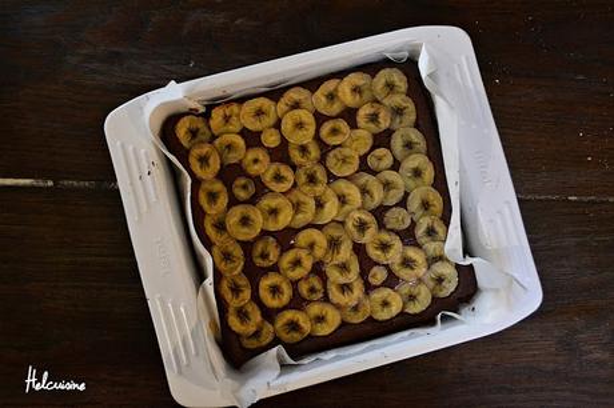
Please compute the straight-line distance between the chocolate cake located at (x=322, y=211) and the sliced banana topping located at (x=389, y=83). (in mm) Tell me briefly.
Answer: Just about 120 mm.
Find the distance between the banana slice located at (x=346, y=198) and the camera. (in mm) Answer in a sentence.
Answer: The camera is 939 mm from the banana slice located at (x=346, y=198).
What's the depth of the sliced banana topping located at (x=389, y=83) in this frame? (in mm) Answer in a sentence.
Answer: The sliced banana topping located at (x=389, y=83) sits about 943 mm away.
Let me know the depth of the chocolate cake located at (x=322, y=211). (in mm) Tell me briefly.
Answer: Approximately 937 mm.
Can you estimate how far the banana slice located at (x=346, y=198) is from the surface at (x=212, y=334)? (in mm) Answer in a sentence.
Answer: The distance is about 157 mm.
